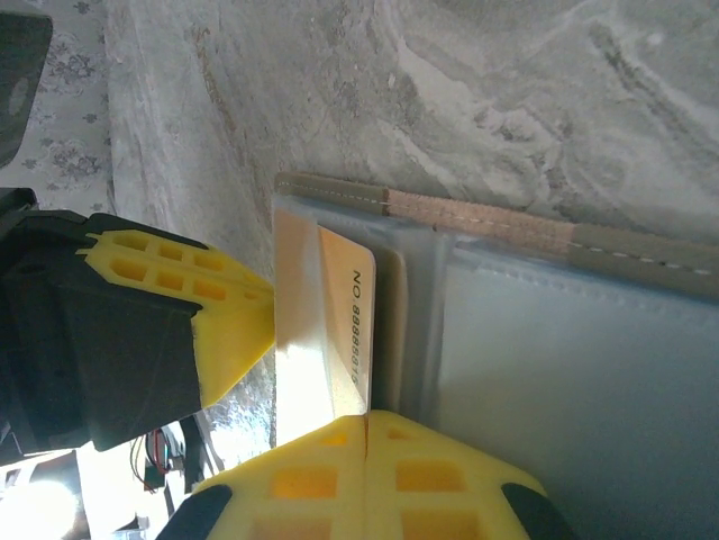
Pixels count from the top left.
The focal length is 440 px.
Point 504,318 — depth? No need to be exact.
0.07m.
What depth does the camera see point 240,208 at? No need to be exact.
Depth: 0.18m.
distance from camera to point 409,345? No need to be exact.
Somewhere near 0.09m.
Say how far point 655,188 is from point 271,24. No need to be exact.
About 0.13m, straight-line.
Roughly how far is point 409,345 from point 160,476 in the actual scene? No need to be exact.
Roughly 0.35m.
